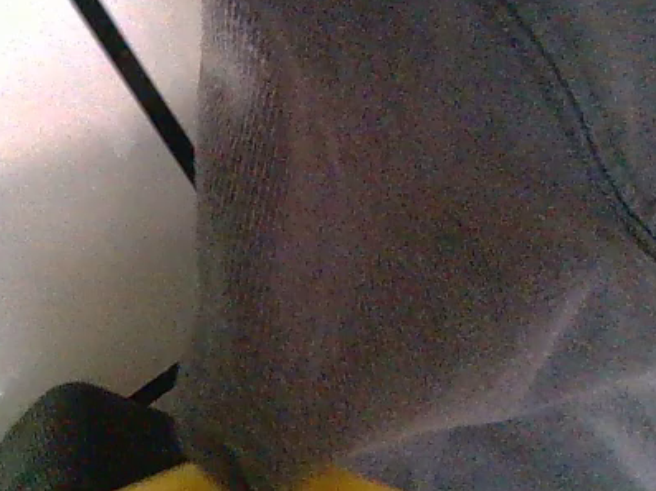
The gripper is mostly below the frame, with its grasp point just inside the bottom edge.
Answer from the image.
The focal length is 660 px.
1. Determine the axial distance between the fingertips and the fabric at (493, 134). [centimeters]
Approx. 5.8 cm.
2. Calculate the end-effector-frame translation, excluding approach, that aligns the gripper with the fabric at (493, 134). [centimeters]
Right 4.6 cm; up 3.5 cm.
